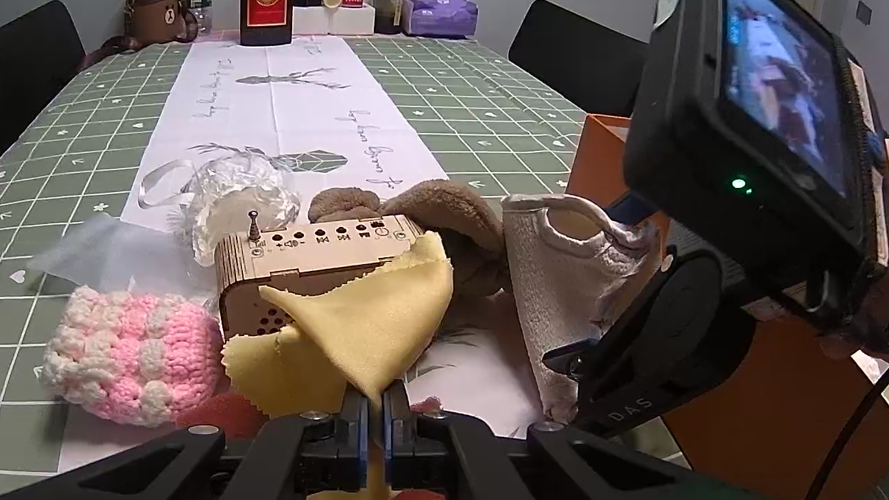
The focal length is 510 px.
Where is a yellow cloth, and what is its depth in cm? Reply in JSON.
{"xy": [364, 331], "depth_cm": 14.8}
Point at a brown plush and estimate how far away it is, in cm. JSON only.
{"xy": [444, 207], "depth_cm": 26.0}
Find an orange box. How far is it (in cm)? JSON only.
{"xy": [764, 430], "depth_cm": 18.8}
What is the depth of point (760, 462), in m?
0.188
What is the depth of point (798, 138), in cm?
8.0
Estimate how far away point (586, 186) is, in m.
0.338
